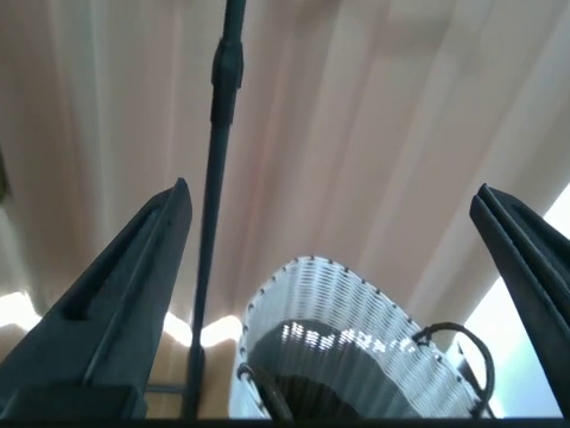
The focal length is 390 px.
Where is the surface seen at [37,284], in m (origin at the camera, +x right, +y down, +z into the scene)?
(-0.562, 0.161, 0.907)

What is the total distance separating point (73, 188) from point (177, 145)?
0.226 metres

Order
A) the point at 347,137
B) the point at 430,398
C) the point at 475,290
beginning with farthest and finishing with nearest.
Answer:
the point at 475,290
the point at 347,137
the point at 430,398

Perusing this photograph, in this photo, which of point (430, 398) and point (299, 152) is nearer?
point (430, 398)

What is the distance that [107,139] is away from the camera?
72.3 centimetres

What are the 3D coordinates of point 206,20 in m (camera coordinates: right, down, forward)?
(-0.124, -0.307, 0.621)

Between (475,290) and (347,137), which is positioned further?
(475,290)

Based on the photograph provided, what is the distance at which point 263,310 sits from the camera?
0.647 metres

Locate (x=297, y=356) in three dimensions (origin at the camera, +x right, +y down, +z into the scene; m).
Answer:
(0.027, 0.291, 0.791)

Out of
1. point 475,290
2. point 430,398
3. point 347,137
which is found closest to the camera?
point 430,398

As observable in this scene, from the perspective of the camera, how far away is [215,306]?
40.36 inches

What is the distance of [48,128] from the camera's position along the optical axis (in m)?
0.696

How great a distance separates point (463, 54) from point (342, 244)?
0.480 meters

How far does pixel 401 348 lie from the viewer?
25.17 inches

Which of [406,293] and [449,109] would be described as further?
[406,293]

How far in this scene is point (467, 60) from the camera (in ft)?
2.302

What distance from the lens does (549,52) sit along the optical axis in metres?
0.666

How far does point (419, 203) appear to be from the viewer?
886 millimetres

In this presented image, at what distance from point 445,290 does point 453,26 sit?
26.51 inches

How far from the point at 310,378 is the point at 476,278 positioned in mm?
532

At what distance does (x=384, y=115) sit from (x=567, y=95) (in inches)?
13.41

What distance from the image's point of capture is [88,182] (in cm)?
77.1

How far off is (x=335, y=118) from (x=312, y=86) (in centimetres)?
7.9
